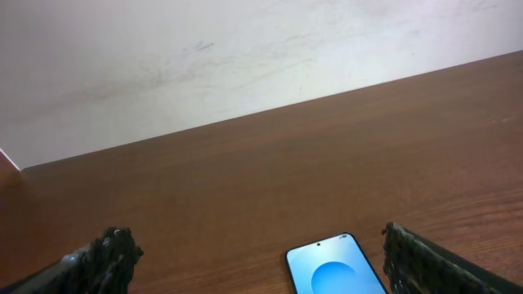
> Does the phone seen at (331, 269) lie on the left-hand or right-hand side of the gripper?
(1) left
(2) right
2
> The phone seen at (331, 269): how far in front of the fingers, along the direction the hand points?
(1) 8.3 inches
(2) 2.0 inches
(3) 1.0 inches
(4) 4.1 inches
4
